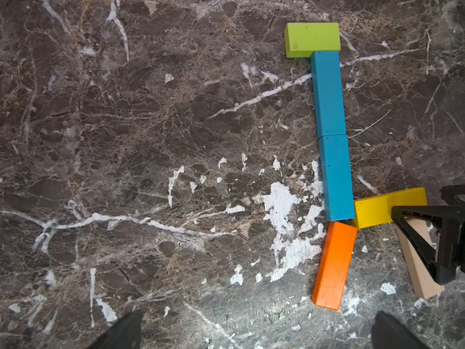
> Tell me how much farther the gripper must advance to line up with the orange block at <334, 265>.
That'd be 144 millimetres.
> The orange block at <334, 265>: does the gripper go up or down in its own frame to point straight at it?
The gripper should go down.
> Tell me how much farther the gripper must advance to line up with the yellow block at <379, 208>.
That'd be 178 millimetres.
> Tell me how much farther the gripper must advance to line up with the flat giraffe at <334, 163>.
That'd be 193 millimetres.
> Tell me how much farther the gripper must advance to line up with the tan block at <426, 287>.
That'd be 146 millimetres.
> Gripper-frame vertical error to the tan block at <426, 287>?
In the gripper's frame, the vertical correction needed to align with the tan block at <426, 287> is 137 millimetres down.
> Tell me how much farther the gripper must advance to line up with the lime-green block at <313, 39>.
That'd be 250 millimetres.
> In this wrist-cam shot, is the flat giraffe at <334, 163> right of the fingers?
yes
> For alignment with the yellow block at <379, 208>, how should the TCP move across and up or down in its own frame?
The gripper should go 141 millimetres right and 54 millimetres down.
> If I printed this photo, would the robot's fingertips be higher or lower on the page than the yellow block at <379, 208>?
In the photo, the robot's fingertips appear lower than the yellow block at <379, 208>.
